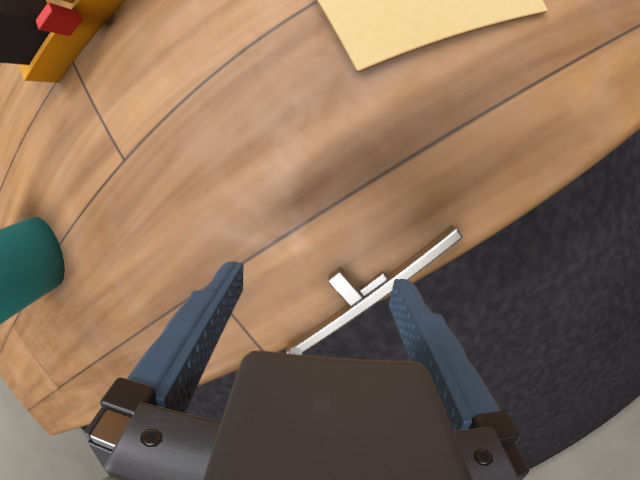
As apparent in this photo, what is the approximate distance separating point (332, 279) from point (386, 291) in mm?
43

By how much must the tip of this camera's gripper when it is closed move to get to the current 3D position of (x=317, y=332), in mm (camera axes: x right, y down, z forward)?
(-1, 54, 89)

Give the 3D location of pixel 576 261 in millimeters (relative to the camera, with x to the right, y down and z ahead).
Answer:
(1017, 85, 949)

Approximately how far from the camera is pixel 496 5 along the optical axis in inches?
6.50

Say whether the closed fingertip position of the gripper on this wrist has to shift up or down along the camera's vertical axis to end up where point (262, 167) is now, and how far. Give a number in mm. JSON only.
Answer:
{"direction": "up", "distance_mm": 80}

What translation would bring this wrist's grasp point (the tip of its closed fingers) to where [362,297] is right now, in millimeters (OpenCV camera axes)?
(35, 21, 76)

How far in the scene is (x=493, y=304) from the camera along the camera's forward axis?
1.037 metres

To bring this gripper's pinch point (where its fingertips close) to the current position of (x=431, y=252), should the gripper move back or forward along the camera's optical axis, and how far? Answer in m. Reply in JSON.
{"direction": "forward", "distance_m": 0.058}

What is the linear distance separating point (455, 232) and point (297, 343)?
16.1 centimetres

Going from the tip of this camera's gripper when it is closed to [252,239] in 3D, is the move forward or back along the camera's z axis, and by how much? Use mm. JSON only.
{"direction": "forward", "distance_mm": 84}

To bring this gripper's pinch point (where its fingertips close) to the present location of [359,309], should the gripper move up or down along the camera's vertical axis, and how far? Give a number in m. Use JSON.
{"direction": "down", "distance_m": 0.031}

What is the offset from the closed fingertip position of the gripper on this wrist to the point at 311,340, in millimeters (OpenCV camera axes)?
(-6, 62, 92)

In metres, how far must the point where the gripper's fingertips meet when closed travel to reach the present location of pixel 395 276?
0.090

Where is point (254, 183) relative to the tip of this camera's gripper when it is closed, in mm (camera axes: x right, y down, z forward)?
(-50, -68, 70)

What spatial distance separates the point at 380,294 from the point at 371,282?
12mm

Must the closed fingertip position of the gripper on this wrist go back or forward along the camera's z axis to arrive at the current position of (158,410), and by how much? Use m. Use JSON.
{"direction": "back", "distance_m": 0.114}

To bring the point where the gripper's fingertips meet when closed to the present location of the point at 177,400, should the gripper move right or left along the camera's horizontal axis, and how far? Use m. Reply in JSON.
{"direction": "left", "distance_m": 0.040}

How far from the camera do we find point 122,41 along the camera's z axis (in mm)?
205

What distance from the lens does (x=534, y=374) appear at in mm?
1125

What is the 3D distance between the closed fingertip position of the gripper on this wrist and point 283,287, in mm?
100
